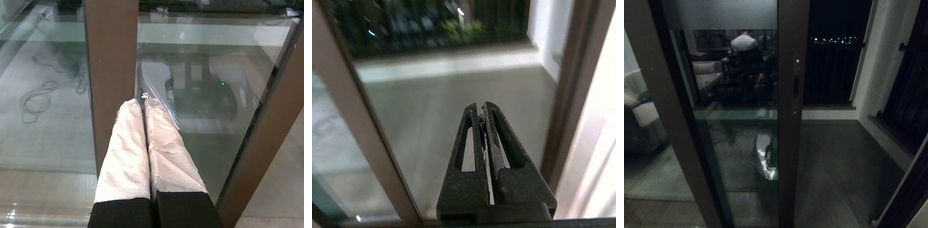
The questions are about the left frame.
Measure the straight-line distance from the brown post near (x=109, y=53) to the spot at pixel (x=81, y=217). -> Somewhere around 71.5 centimetres.
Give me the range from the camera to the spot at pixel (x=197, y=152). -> Looks like 73.2 centimetres.
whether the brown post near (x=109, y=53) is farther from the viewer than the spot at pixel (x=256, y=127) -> no
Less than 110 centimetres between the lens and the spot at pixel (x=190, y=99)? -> yes
